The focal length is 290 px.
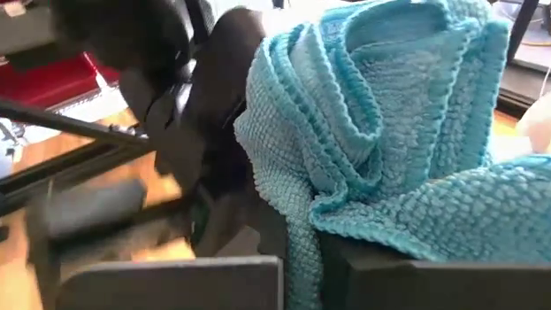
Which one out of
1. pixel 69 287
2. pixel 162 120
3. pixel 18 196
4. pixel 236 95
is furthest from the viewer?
pixel 18 196

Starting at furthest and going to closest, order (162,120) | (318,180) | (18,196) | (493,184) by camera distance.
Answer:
(18,196) > (162,120) > (318,180) > (493,184)

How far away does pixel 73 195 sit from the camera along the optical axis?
0.385ft

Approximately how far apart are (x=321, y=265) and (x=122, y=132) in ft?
1.61

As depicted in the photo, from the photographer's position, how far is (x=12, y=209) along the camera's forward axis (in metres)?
0.42

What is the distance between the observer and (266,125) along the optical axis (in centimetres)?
8.8

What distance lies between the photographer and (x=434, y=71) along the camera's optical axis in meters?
0.08

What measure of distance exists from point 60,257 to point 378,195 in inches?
4.55

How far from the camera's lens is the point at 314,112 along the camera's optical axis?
80 mm

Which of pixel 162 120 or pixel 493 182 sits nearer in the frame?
pixel 493 182

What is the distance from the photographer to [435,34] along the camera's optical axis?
0.08 metres

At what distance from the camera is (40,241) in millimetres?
103

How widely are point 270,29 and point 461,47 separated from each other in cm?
7.7

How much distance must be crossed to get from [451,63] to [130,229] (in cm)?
13.3

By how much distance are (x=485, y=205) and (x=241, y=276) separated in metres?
0.06

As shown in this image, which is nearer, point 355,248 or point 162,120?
point 355,248

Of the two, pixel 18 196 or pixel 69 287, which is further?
pixel 18 196

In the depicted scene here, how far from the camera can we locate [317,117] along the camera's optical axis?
80 mm

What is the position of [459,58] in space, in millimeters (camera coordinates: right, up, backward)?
(49, 25, -75)

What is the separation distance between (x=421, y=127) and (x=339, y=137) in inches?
0.86

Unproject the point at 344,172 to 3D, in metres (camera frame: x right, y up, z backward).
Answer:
(0.019, -0.005, -0.079)

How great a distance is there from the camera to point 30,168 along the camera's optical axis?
459mm

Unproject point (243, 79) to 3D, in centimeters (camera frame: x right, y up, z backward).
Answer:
(-1.4, 3.2, -12.2)
